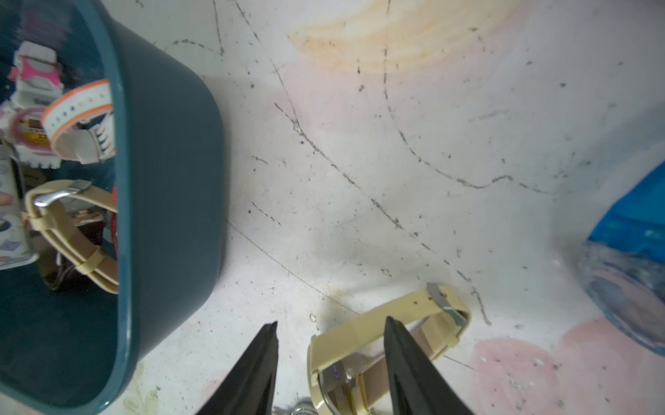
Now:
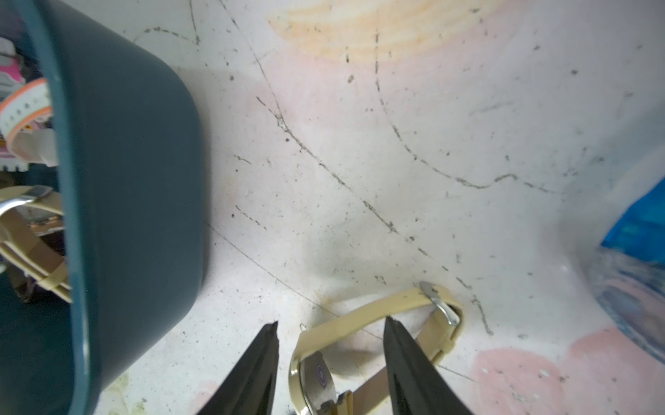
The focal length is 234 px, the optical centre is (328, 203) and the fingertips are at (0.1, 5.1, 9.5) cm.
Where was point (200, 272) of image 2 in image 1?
[217, 264]
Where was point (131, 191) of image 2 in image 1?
[168, 186]
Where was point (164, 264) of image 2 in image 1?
[190, 252]
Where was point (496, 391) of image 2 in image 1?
[494, 379]
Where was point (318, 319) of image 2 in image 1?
[327, 310]
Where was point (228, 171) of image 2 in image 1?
[246, 170]
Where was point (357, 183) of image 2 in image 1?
[366, 182]
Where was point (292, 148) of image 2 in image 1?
[306, 150]
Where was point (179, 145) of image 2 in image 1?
[206, 146]
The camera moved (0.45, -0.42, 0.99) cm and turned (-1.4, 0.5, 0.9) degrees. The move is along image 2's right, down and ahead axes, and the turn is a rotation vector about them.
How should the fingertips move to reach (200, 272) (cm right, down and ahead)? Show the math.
In image 1: (217, 264)
Lens distortion: small
With the camera's turn undone = (217, 264) rotated by (1.4, -0.5, -0.9) degrees = (216, 260)
Shift in x = 216 - 200 = 16 px
Pixels from centre = 216 - 328 = -112 px
Depth = (focal length × move right - pixels from centre × move ahead) / shift = (234 × 0.45 - (-112) × 0.99) / 16 = (105.3 - (-110.88)) / 16 = 216.18 / 16 = 13.5 cm
Right of the camera ≈ -7.5 cm
Down from the camera ≈ 3.7 cm
From the fingertips = (right, down, depth) - fingertips = (-7.5, 3.7, 13.5) - (0.1, 5.1, 9.5) = (-7.6, -1.4, 4.0) cm
Between the fingers? no
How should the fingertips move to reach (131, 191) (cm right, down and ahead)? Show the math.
In image 1: (168, 186)
Lens distortion: small
With the camera's turn undone = (168, 186) rotated by (1.4, -0.5, -0.9) degrees = (164, 183)
Shift in x = 164 - 131 = 33 px
Pixels from centre = 164 - 328 = -164 px
Depth = (focal length × move right - pixels from centre × move ahead) / shift = (234 × 0.45 - (-164) × 0.99) / 33 = (105.3 - (-162.36)) / 33 = 267.66 / 33 = 8.1 cm
Right of the camera = (x - centre x) × depth / focal length = (131 - 328) × 8.1 / 234 = -6.8 cm
Down from the camera = (y - centre y) × depth / focal length = (191 - 203) × 8.1 / 234 = -0.4 cm
From the fingertips = (right, down, depth) - fingertips = (-6.8, -0.4, 8.1) - (0.1, 5.1, 9.5) = (-6.9, -5.5, -1.4) cm
Between the fingers? no
